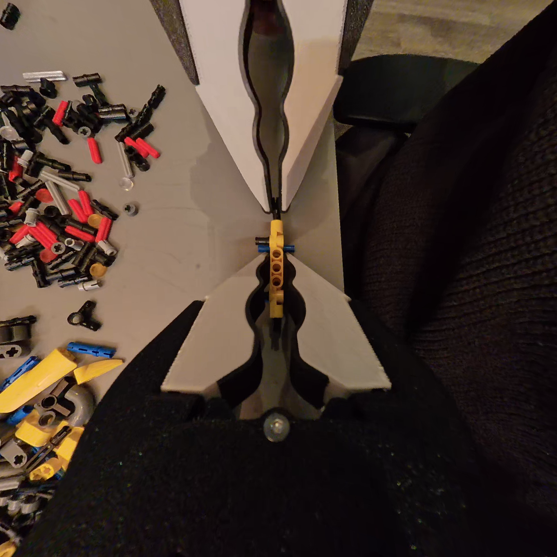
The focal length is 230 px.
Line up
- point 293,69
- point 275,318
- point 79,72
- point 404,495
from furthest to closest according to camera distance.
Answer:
1. point 79,72
2. point 275,318
3. point 293,69
4. point 404,495

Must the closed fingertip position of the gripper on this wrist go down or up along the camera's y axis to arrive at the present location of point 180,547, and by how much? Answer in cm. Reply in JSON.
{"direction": "down", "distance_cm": 5.7}

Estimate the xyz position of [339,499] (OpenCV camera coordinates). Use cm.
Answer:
(1.1, 4.0, 4.2)

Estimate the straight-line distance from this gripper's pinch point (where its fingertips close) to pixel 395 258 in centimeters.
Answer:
9.1

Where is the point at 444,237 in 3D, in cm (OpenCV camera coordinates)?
(11.0, -2.7, 15.5)

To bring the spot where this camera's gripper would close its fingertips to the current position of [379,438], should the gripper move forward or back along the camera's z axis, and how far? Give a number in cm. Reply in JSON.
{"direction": "back", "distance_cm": 10.2}

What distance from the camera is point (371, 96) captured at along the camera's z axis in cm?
25.8

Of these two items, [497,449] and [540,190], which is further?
[497,449]

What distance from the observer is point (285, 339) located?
150 mm

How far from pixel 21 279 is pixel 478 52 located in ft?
6.143

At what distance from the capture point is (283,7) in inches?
3.36

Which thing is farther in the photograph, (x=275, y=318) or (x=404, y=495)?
(x=275, y=318)

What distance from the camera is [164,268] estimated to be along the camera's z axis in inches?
5.80

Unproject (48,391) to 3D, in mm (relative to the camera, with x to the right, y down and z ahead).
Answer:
(-129, 63, 131)

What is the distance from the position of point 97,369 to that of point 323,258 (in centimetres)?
15.0

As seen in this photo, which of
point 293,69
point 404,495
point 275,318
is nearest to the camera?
point 404,495

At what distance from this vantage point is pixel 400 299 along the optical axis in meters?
0.170

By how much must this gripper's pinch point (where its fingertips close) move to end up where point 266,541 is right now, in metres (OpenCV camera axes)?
(-0.002, 0.057, -0.115)

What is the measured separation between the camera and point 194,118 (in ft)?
0.535

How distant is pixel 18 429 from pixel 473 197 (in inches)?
11.33

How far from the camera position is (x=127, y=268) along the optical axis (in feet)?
0.475

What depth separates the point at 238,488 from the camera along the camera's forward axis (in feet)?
0.142

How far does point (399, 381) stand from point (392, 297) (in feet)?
0.395

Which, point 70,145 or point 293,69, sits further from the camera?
point 70,145

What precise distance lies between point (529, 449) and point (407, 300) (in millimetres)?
97

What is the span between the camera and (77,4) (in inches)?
6.45

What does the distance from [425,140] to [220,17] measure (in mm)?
179
